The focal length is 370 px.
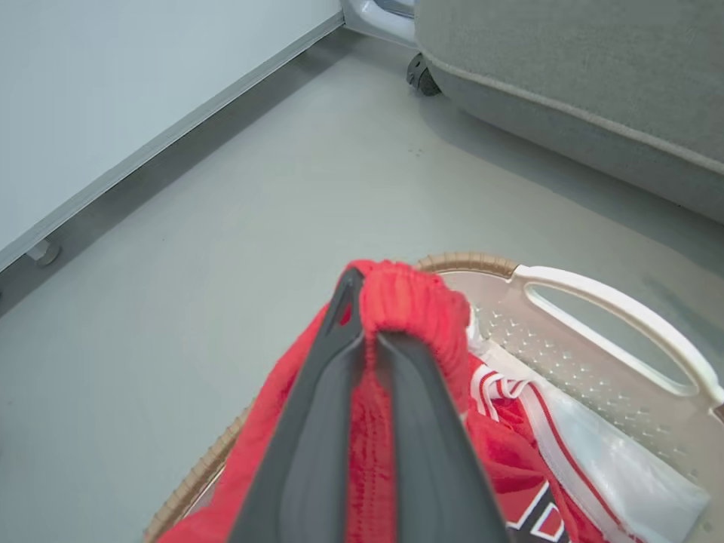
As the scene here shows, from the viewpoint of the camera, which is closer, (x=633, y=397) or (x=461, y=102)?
(x=633, y=397)

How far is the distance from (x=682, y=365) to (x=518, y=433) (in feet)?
0.354

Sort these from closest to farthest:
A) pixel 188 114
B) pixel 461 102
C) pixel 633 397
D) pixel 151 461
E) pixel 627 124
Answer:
1. pixel 633 397
2. pixel 627 124
3. pixel 151 461
4. pixel 461 102
5. pixel 188 114

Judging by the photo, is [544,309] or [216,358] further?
[216,358]

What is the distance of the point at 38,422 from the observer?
381 mm

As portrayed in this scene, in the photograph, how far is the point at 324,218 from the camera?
1.487 ft

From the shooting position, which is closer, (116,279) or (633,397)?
(633,397)

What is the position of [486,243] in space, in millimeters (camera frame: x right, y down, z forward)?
(137, -31, 402)

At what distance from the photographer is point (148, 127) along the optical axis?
0.451 metres

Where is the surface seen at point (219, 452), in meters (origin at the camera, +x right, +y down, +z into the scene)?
(-0.078, 0.100, 0.202)

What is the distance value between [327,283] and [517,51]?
28.9 centimetres

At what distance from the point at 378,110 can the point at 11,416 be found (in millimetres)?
594

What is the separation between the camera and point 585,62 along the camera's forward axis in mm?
285

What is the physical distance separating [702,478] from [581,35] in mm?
308

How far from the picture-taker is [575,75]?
0.298 metres

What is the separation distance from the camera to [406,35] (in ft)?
1.703

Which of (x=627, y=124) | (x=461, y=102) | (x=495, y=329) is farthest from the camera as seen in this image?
(x=461, y=102)

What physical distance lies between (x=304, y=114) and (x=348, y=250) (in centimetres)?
26.5

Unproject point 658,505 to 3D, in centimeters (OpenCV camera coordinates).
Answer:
(17.2, 13.6, 20.7)

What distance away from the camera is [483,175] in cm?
44.9

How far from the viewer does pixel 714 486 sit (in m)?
0.185

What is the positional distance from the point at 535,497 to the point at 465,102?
39.0cm

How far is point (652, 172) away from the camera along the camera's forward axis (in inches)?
12.83
